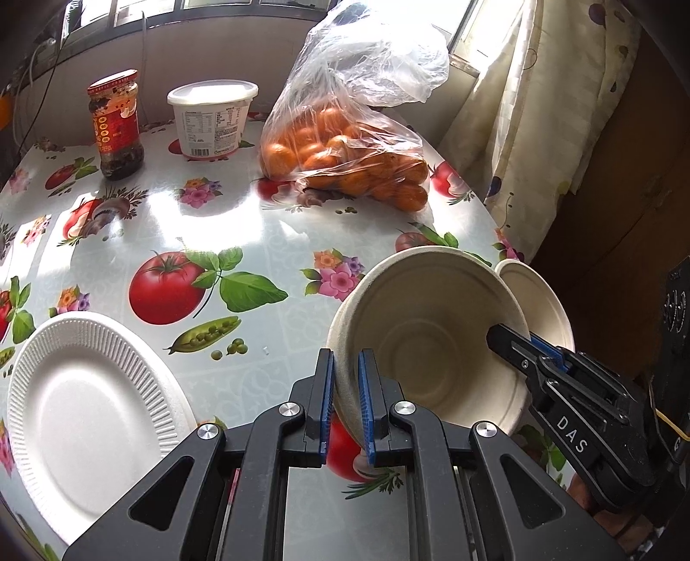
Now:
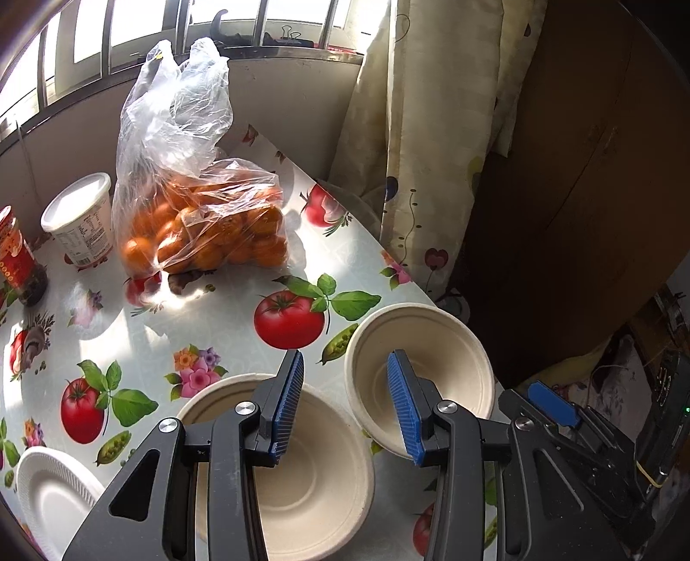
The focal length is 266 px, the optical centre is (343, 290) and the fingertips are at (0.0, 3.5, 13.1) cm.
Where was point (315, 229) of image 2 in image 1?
[440, 196]
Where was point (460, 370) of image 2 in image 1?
[548, 329]
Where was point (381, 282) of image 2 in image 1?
[492, 253]
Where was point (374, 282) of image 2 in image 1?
[487, 251]
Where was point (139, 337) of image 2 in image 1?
[271, 229]
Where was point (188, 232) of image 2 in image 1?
[348, 153]
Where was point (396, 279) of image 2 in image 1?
[504, 253]
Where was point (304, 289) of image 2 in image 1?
[434, 238]
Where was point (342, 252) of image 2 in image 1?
[463, 221]
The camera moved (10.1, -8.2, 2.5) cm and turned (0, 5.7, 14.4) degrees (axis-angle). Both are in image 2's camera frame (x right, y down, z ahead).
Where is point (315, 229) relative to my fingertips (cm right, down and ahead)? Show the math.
In image 1: (440, 196)
Lens distortion: too large to triangulate
Estimated depth ≈ 32.9 cm
Right of the camera ≈ -3.6 cm
Down from the camera ≈ -7.7 cm
From the fingertips = (right, down, depth) − fingertips = (-3.6, -7.7, 32.9) − (0.0, 3.5, 13.1) = (-3.6, -11.2, 19.8) cm
Between the fingers? no
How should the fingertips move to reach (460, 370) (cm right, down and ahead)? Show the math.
In image 1: (548, 329)
Lens distortion: too large to triangulate
Estimated depth ≈ 21.9 cm
Right of the camera ≈ 10.8 cm
Down from the camera ≈ 7.4 cm
From the fingertips = (right, down, depth) − fingertips = (10.8, 7.4, 21.9) − (0.0, 3.5, 13.1) = (10.8, 3.9, 8.8) cm
Between the fingers? no
